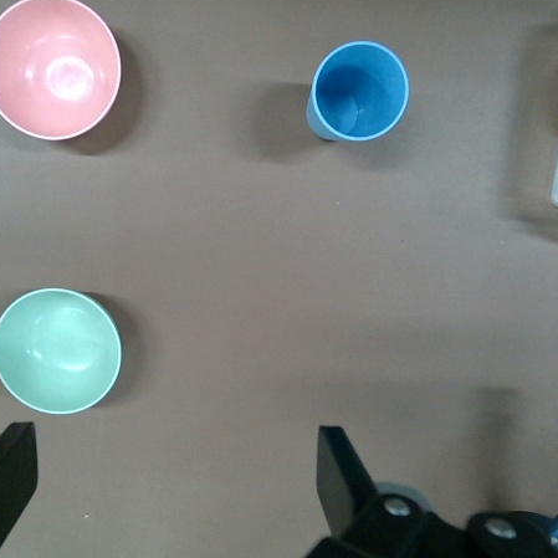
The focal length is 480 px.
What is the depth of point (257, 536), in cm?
57.7
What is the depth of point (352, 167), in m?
0.522
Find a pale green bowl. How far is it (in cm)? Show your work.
Position in the image: (57, 351)
Edges: (56, 288), (56, 413)
Span in the image = 413 - 288 = 125 px
Real span ~ 13.4 cm
Distance from the camera = focal length * real span / span in the image = 480 * 13.4 / 125 = 51.5 cm
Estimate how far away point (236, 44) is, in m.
0.508
